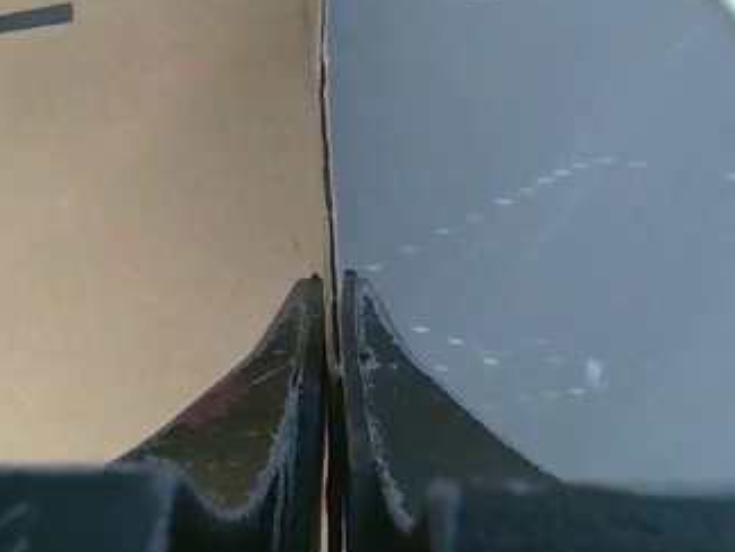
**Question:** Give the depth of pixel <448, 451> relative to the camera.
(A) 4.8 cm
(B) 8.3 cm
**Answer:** (B) 8.3 cm

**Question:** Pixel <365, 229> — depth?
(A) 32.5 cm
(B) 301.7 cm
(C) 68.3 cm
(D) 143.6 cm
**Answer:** (A) 32.5 cm

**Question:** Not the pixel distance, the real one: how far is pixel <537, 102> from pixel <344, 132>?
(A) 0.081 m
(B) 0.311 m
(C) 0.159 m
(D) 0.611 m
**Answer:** (A) 0.081 m

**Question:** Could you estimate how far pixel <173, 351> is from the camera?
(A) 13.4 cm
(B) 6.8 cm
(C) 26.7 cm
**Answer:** (C) 26.7 cm

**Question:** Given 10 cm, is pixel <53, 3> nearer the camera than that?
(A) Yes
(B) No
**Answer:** (B) No

